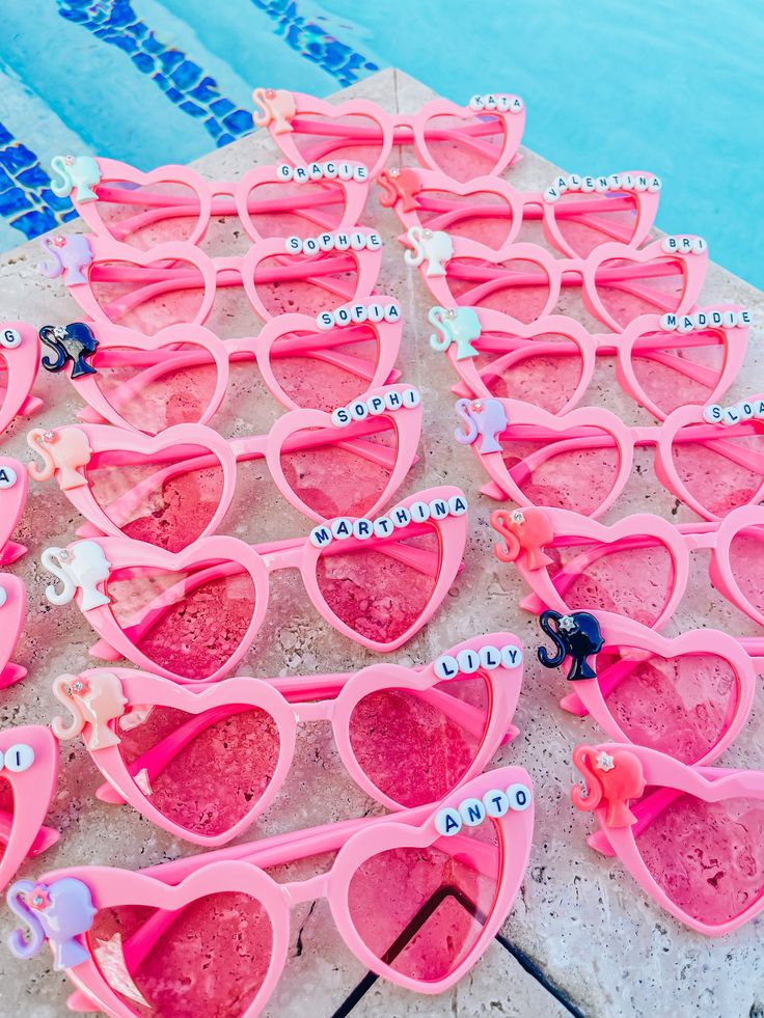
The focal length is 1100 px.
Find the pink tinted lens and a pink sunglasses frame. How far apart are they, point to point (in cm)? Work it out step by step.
Pink tinted lens: at (185, 956), depth ≈ 30.8 cm
Pink sunglasses frame: at (287, 896), depth ≈ 31.0 cm
Offset across the image ≈ 3.3 cm
Depth offset = 31.0 - 30.8 = 0.2 cm
Distance = √(offset across the image² + depth offset²) = √(3.3² + 0.2²) = 3.3 cm
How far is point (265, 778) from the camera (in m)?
0.336
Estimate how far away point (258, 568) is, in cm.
36.1
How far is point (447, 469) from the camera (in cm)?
41.2
